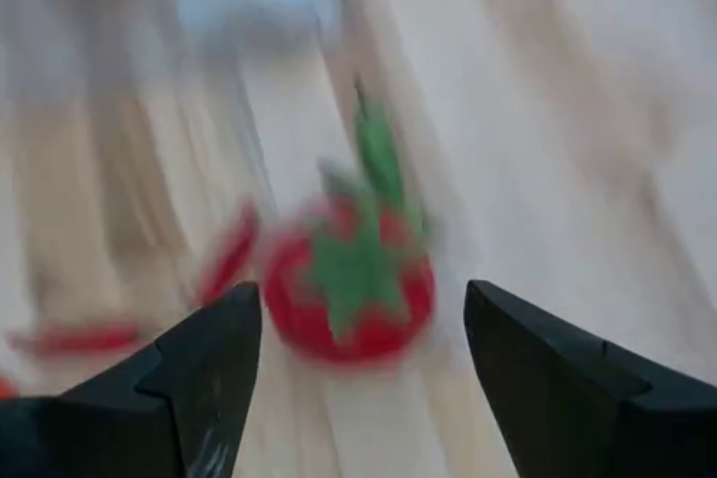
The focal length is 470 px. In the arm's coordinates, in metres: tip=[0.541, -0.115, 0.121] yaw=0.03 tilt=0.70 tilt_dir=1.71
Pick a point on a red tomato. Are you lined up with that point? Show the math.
Red tomato: at (349, 282)
Going straight down, the gripper lands at: (365, 329)
Error right in the image ≈ -0.006 m
Error up in the image ≈ 0.015 m
Image right, in the arm's axes = (cos(yaw), sin(yaw)) = (cos(0.03), sin(0.03)) = (1.000, 0.030)
Image up, in the arm's axes = (-sin(yaw), cos(yaw)) = (-0.030, 1.000)
Move = error right * image right + error up * image up = -0.006 * (1.000, 0.030) + 0.015 * (-0.030, 1.000) = (-0.006, 0.015) m
New position = tip + move = (0.541, -0.115) + (-0.006, 0.015) = (0.535, -0.100) m
Length of the move = sqrt((-0.006)^2 + 0.015^2) = 0.016 m
Lined up (within 0.02 m)? 0.016 < 0.02, so yes
